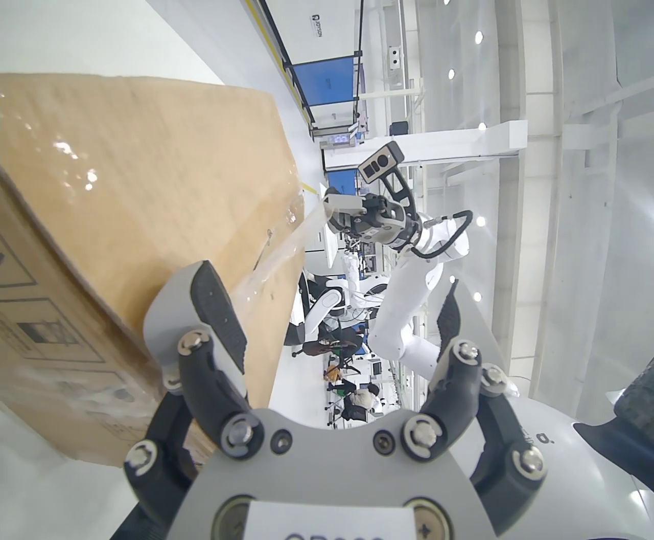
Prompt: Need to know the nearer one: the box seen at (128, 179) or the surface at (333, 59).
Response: The box seen at (128, 179).

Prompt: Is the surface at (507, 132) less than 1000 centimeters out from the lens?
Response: Yes.

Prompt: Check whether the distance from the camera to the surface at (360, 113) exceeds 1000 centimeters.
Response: No.

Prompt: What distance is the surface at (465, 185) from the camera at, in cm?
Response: 608.9 centimeters.

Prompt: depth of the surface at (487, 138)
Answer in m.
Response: 5.421 meters.

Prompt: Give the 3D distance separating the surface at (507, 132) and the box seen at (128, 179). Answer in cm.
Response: 720.6 centimeters.

